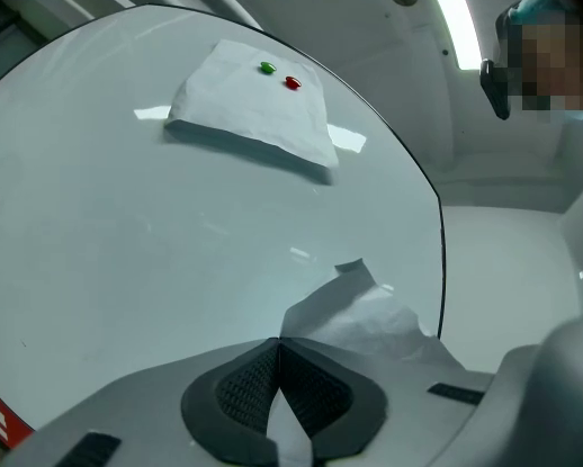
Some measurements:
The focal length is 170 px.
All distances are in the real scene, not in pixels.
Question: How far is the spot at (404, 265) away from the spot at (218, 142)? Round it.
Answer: About 32 centimeters

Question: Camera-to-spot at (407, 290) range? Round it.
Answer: About 26 centimeters

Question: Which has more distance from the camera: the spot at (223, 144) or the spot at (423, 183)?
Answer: The spot at (423, 183)

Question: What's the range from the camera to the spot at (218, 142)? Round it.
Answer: About 15 centimeters

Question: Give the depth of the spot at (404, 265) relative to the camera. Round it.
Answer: About 27 centimeters

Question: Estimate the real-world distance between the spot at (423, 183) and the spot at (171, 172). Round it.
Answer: About 62 centimeters

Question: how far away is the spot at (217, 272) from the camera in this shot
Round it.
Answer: About 12 centimeters

